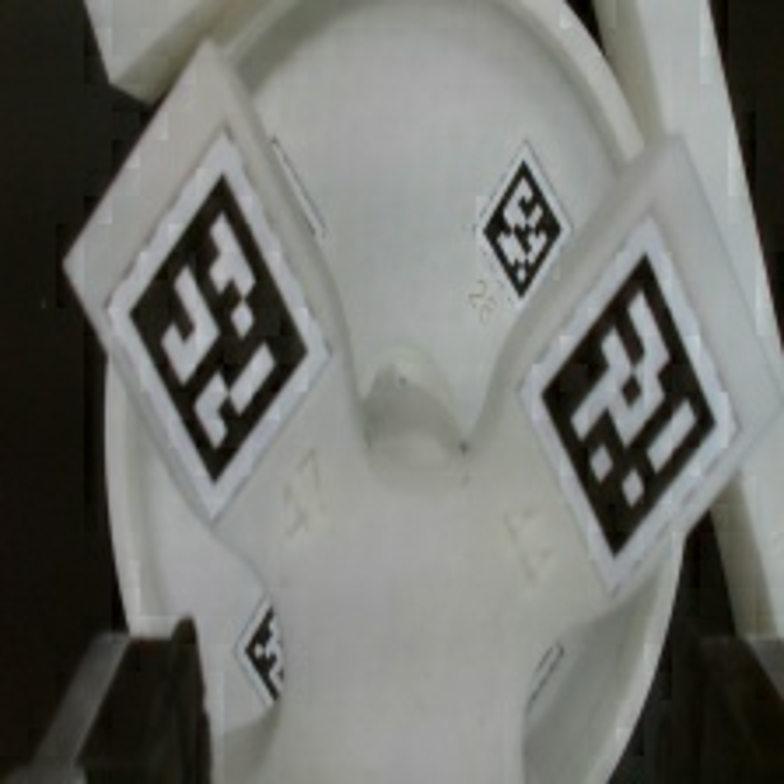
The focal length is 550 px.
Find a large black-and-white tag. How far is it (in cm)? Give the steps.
Position in the image: (215, 323)
Edge pixels: (132, 363), (298, 288)
Size in pixels = √((298 − 132)² + (363 − 288)²) = 182 px
Physical size ≈ 2.7 cm
Depth = focal length × physical size / size in pixels = 550 × 2.7 / 182 = 8.2 cm
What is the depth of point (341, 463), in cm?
8.8
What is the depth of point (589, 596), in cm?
9.0
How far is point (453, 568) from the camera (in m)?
0.09
